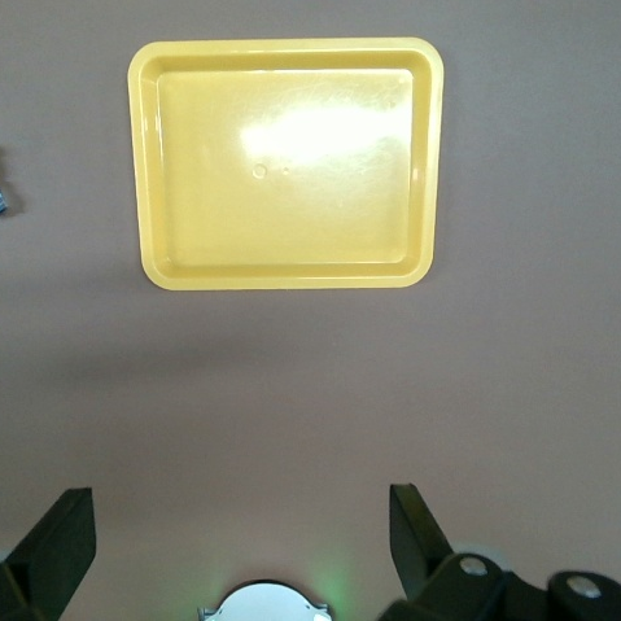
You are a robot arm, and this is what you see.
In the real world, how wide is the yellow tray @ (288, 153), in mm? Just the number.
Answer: 331
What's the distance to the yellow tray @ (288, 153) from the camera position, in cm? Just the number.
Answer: 56.6
